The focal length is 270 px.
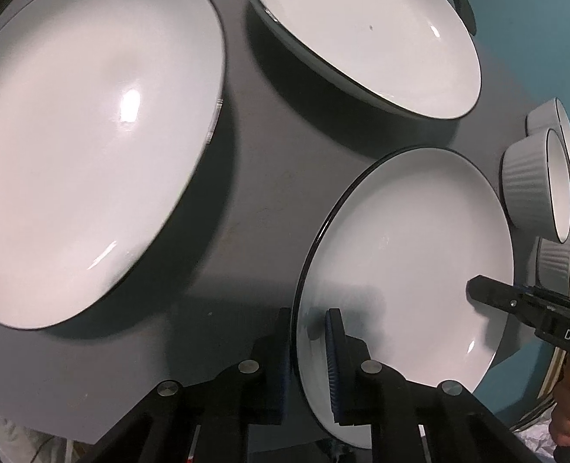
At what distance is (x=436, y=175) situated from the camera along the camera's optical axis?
0.112 metres

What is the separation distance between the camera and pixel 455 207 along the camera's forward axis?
123 mm

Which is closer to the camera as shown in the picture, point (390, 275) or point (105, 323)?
point (105, 323)

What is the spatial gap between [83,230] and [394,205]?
0.139 meters

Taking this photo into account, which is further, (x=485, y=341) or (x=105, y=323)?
(x=485, y=341)

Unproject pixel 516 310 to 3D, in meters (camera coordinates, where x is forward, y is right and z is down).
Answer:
(0.094, 0.119, 0.039)

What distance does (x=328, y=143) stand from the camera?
0.393ft

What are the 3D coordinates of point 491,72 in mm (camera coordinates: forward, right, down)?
(165, 195, -163)

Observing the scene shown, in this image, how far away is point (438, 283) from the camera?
0.127m

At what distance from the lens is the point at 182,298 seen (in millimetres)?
103

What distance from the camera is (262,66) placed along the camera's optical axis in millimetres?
111

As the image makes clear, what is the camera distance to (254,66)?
110mm

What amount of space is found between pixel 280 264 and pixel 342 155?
0.059 metres

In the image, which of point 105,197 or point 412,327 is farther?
point 412,327

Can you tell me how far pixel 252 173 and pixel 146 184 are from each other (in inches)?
1.80

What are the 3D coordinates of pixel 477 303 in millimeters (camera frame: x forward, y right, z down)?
(130, 120, 44)

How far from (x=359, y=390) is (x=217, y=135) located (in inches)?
4.25

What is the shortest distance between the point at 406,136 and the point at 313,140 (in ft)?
0.190

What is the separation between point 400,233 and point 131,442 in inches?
5.12

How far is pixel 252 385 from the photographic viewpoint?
6.3cm

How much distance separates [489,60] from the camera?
167mm
